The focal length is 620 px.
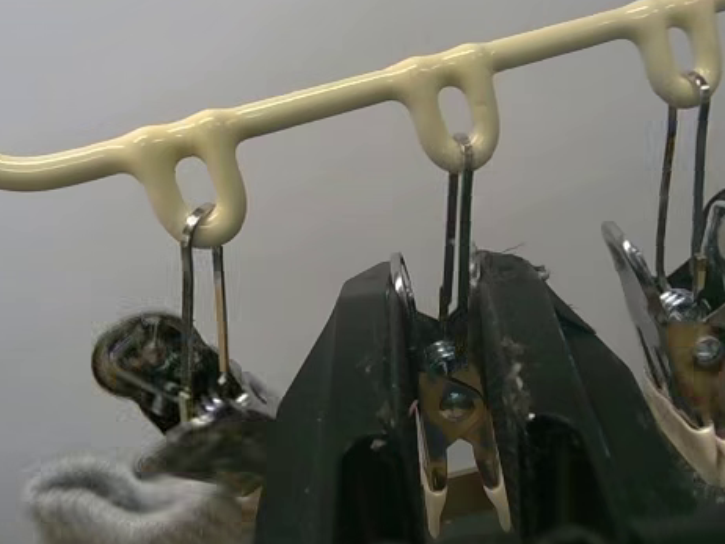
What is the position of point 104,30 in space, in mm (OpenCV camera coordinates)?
(-288, -270, 690)

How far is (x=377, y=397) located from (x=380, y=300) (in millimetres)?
24

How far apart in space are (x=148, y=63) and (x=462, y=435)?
0.710m

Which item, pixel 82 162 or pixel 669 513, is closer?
pixel 669 513

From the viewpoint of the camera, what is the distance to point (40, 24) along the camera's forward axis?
2.234 feet

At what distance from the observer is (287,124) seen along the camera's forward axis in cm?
12.6

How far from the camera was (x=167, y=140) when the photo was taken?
115 mm

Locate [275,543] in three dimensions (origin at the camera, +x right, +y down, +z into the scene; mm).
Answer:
(-9, 28, 65)

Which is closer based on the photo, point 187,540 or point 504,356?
point 504,356

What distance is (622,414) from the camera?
6.7 centimetres

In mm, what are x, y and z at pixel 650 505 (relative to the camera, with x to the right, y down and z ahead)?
(29, 24, 61)

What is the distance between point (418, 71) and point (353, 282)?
4.4cm

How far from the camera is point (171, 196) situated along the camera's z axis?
120mm

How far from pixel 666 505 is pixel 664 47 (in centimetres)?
11.3

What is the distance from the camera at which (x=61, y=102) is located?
2.339 ft

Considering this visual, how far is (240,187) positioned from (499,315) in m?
0.065

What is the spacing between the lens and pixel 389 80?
11.8 centimetres

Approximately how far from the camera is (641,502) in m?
0.062

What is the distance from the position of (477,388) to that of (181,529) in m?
0.067

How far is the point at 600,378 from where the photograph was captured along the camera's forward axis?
0.071 m

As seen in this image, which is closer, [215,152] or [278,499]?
[278,499]
